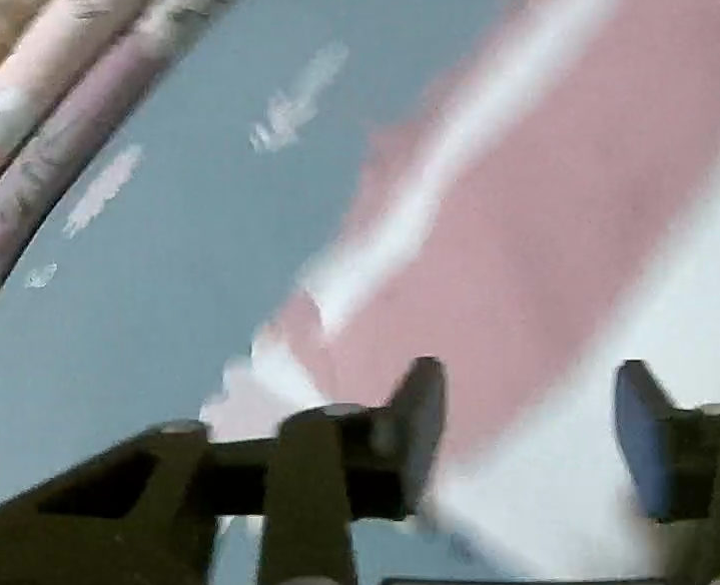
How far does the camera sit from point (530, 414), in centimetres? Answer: Looks like 25.6 cm.
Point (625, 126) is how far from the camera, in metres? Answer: About 0.304 m from the camera.
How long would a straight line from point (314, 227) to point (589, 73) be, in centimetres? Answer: It comes to 19.0 cm.
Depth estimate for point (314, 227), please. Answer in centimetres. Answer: Somewhere near 45.4 cm.
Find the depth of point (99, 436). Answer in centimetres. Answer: Around 50.4 cm.
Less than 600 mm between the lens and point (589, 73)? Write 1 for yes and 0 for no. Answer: 1
